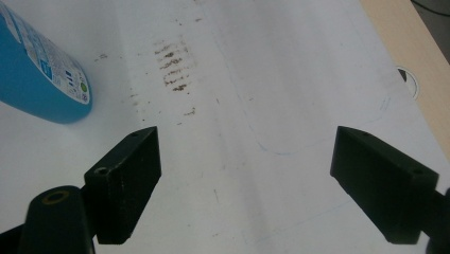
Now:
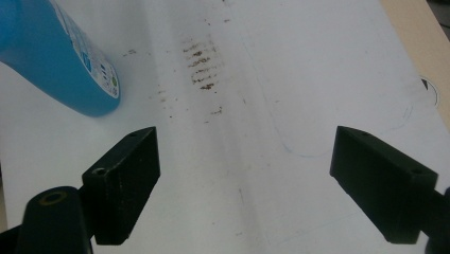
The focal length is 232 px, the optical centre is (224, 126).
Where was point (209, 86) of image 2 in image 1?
[182, 87]
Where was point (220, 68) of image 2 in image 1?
[192, 68]
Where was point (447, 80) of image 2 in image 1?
[426, 70]
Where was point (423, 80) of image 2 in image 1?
[402, 71]
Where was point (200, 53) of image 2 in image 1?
[171, 54]
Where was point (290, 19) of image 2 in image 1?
[263, 15]
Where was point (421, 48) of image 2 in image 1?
[400, 37]
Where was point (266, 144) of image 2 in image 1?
[241, 143]
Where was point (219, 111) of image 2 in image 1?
[192, 112]
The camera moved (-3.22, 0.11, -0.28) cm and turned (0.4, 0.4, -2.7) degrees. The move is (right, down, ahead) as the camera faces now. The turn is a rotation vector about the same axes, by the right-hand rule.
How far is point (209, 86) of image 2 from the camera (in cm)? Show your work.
Match in image 1: (182, 87)
Lens distortion: small
With the camera's turn undone = (182, 87) rotated by (-0.4, -0.4, 2.7) degrees = (182, 87)
Disparity in x = 182 − 209 = -27 px
Pixels from centre = 182 − 224 = -42 px
Depth = (focal length × move right − pixels from centre × move ahead) ÷ disparity = (232 × (-3.22) − (-42) × (-0.28)) ÷ (-27) = (-747.04 − 11.76) ÷ (-27) = -758.8 ÷ (-27) = 28.1 cm
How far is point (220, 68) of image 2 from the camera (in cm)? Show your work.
Match in image 1: (192, 68)
Lens distortion: small
With the camera's turn undone = (192, 68) rotated by (-0.4, -0.4, 2.7) degrees = (193, 68)
Disparity in x = 193 − 220 = -27 px
Pixels from centre = 193 − 224 = -31 px
Depth = (focal length × move right − pixels from centre × move ahead) ÷ disparity = (232 × (-3.22) − (-31) × (-0.28)) ÷ (-27) = (-747.04 − 8.68) ÷ (-27) = -755.72 ÷ (-27) = 28.0 cm
